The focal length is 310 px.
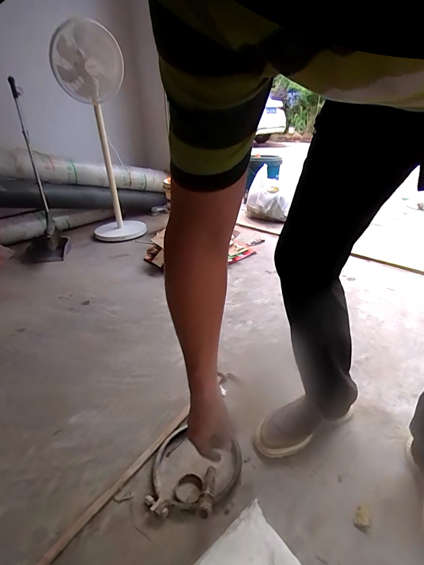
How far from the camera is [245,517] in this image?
22.66 inches

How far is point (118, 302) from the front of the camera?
48.87 inches

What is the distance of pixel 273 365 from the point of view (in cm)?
100.9

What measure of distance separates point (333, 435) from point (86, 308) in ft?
3.553

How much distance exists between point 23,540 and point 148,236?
62.10 inches

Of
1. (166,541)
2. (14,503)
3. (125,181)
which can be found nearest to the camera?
(166,541)

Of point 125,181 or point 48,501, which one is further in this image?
point 125,181

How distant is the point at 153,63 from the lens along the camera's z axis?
2.129m

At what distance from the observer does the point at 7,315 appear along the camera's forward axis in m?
1.243

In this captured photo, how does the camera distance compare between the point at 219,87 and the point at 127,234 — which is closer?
the point at 219,87

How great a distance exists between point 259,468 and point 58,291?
108.0cm

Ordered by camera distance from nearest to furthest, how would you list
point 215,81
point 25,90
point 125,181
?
1. point 215,81
2. point 25,90
3. point 125,181

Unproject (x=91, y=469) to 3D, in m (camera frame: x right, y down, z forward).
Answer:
(-0.275, 0.427, 0.700)

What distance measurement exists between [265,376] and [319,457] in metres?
0.312

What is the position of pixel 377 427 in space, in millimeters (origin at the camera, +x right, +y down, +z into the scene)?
(411, 362, 765)

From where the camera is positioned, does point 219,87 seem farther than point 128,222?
No

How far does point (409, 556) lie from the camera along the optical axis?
21.58 inches

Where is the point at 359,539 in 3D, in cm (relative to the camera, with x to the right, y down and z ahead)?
(27.2, 47.4, 56.7)

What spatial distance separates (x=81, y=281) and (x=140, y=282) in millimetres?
309

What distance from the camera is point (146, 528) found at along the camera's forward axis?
0.586m

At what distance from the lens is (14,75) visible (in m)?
1.402

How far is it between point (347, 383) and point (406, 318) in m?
0.610

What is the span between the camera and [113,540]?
1.887 feet
